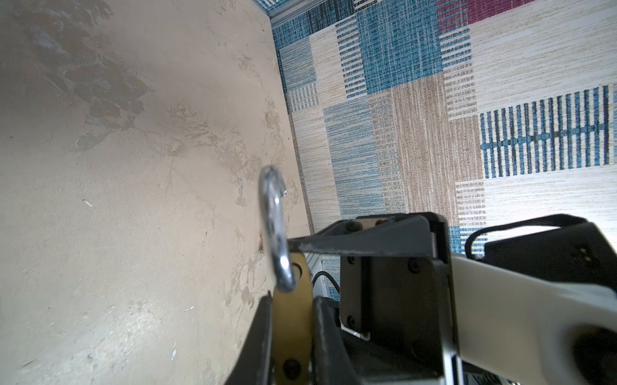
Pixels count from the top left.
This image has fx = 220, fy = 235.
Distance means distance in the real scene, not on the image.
Measured point to point, the spot at [87, 96] and the spot at [133, 53] are 8.7 centimetres apart.
The spot at [530, 253] sits 14.5 centimetres from the camera.
The camera's distance to the spot at [158, 372] comes out to 26.3 centimetres.
The spot at [133, 53] has a depth from the camera of 28.1 centimetres.
In this photo, of the spot at [180, 239] and the spot at [231, 298], the one closer to the camera is the spot at [180, 239].
From where the picture was taken, the spot at [87, 96] is about 23.2 centimetres away.
The camera's distance to the spot at [548, 144] comes out to 50.4 centimetres.
The spot at [180, 239] and the spot at [158, 372] are 14.9 centimetres apart.
